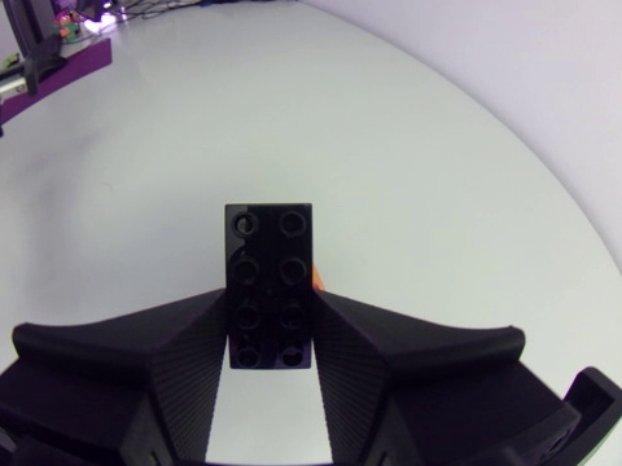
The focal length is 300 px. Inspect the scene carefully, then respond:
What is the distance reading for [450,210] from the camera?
281mm

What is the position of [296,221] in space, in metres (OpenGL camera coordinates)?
(-0.005, 0.004, -0.106)

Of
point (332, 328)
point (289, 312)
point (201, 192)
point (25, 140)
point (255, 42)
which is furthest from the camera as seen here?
point (255, 42)

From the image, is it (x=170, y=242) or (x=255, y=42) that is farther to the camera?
(x=255, y=42)

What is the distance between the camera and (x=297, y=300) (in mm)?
103

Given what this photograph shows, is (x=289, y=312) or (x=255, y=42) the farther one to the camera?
(x=255, y=42)

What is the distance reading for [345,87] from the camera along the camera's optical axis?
1.273 feet

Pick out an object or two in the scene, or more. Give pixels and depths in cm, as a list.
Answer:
- flat black brick [268, 281]: 10.3 cm

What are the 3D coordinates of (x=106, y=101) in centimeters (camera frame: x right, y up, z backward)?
(-31.9, 20.9, -35.1)

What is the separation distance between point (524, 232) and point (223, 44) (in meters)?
0.575

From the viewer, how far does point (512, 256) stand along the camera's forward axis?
0.258 meters

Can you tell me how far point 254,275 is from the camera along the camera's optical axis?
101mm

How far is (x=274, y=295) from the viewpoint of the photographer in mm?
103

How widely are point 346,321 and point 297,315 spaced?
3.6cm

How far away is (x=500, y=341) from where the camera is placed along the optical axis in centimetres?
4.3

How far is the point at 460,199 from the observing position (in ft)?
0.953

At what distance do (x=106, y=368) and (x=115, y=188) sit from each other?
29.7cm

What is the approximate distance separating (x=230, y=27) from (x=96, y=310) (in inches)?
24.13
